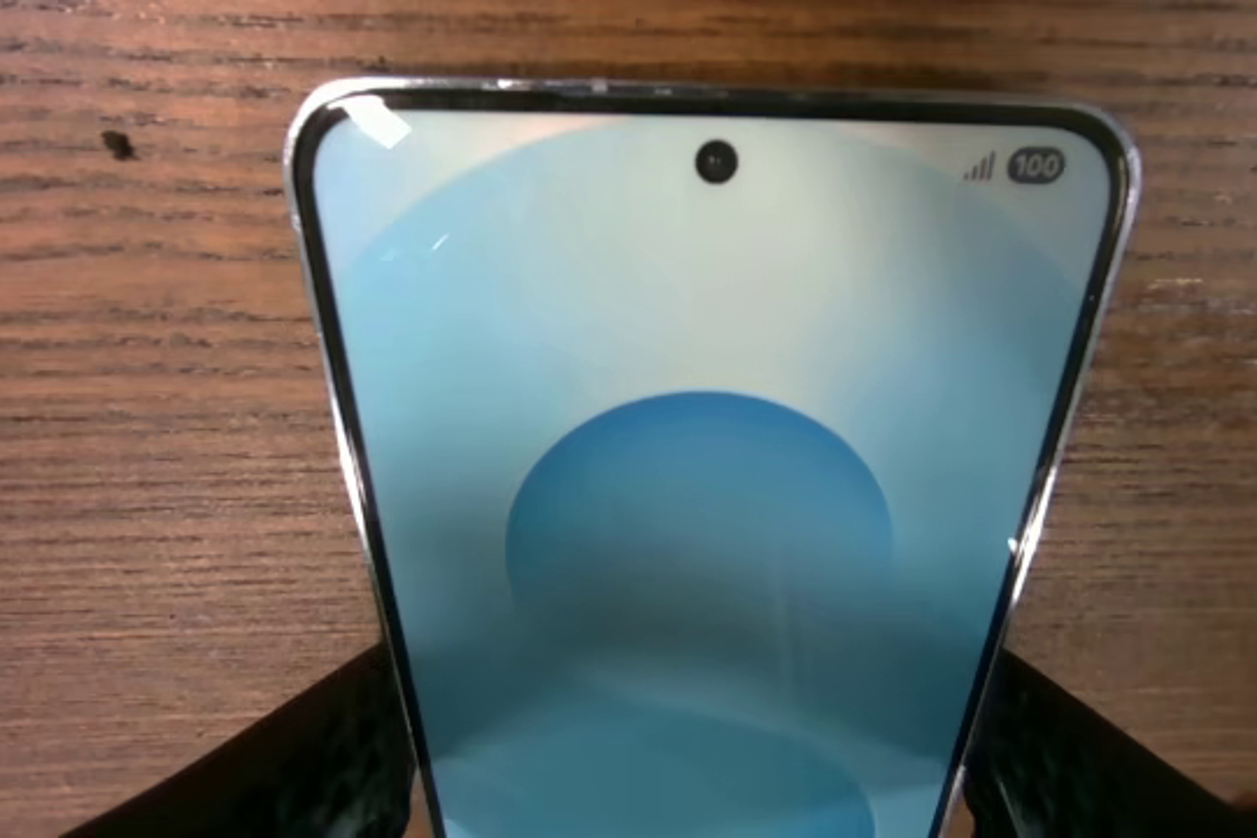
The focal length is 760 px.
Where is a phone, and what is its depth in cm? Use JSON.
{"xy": [708, 310], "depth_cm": 6.3}
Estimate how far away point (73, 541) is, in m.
0.085
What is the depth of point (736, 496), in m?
0.071
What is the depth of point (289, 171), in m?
0.067
